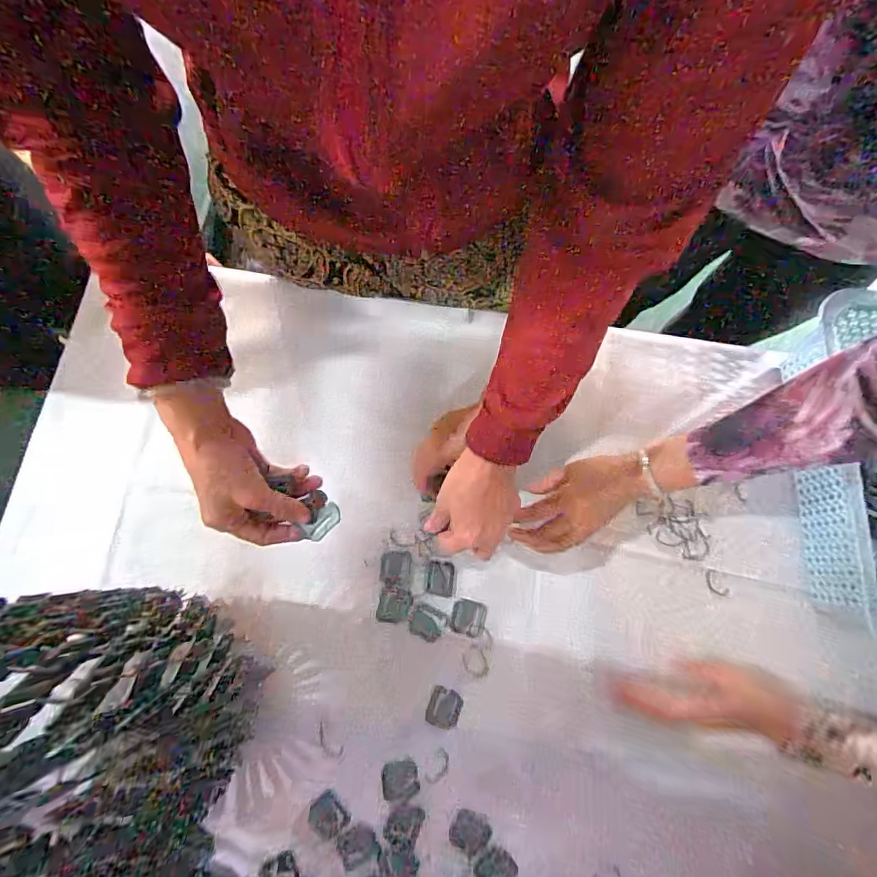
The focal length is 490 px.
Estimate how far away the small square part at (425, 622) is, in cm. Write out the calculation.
Opposite edges: (409, 613), (444, 631)
Physical span ≈ 4.5 cm
Span in the image = √((444 − 409)² + (631 − 613)²) = 39 px
Depth = focal length × physical span ÷ span in the image = 490 × 4.5 ÷ 39 = 56.5 cm
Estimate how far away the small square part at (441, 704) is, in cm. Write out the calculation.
Opposite edges: (451, 689), (437, 728)
Physical span ≈ 4.5 cm
Span in the image = √((451 − 437)² + (728 − 689)²) = 41 px
Depth = focal length × physical span ÷ span in the image = 490 × 4.5 ÷ 41 = 53.8 cm
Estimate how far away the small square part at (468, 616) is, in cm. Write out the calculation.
Opposite edges: (468, 598), (468, 637)
Physical span ≈ 4.4 cm
Span in the image = 637 − 598 = 39 px
Depth = focal length × physical span ÷ span in the image = 490 × 4.4 ÷ 39 = 55.3 cm
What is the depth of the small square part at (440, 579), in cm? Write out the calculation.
Opposite edges: (440, 560), (440, 597)
Physical span ≈ 4.3 cm
Span in the image = 597 − 560 = 37 px
Depth = focal length × physical span ÷ span in the image = 490 × 4.3 ÷ 37 = 56.9 cm
